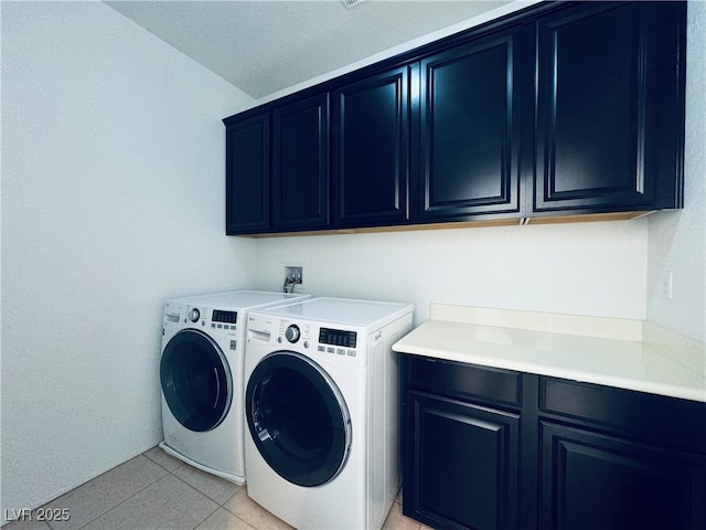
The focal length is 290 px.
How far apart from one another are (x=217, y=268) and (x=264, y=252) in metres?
0.41

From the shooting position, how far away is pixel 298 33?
1.71 meters

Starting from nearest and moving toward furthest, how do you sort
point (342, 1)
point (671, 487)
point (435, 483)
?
point (671, 487), point (435, 483), point (342, 1)

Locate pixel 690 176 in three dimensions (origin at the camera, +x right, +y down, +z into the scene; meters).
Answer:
(1.19, -0.31, 1.02)

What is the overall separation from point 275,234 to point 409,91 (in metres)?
1.25

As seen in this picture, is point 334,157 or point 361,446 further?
point 334,157

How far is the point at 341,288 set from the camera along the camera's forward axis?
2072mm

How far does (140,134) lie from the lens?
1722 millimetres

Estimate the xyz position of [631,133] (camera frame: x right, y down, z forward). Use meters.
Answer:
(1.04, -0.49, 1.07)

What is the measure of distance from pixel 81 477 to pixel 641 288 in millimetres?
2897

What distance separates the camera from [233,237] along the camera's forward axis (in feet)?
7.61

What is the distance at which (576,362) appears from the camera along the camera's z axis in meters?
1.01

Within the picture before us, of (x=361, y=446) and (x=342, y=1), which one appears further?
(x=342, y=1)

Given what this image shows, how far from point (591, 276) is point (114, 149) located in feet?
8.47

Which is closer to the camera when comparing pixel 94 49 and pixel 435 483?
pixel 435 483

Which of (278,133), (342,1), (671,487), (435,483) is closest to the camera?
(671,487)

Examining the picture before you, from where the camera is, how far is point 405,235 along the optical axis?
183cm

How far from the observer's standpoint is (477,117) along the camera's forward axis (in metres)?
1.32

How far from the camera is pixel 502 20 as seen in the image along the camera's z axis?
1.23 metres

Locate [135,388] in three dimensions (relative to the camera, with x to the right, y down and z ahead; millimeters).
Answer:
(-1299, 733, 1717)

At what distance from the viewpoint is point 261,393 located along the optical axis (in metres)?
1.34

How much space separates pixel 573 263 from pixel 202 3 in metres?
2.32

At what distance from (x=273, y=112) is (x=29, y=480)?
90.9 inches
